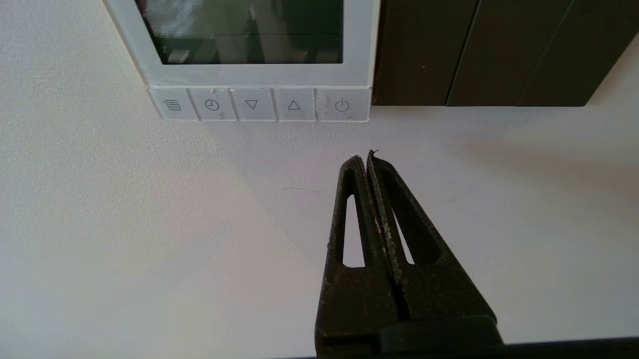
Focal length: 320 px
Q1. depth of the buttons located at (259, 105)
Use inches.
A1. Roughly 4.8 in.

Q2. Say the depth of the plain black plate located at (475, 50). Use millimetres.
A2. Roughly 110 mm.

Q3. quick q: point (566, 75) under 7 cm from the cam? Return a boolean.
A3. False

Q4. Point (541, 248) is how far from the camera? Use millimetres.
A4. Roughly 195 mm.

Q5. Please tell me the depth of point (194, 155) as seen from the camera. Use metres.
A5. Roughly 0.158 m.

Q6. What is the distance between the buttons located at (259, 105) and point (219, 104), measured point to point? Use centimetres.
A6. Roughly 1.5 cm.

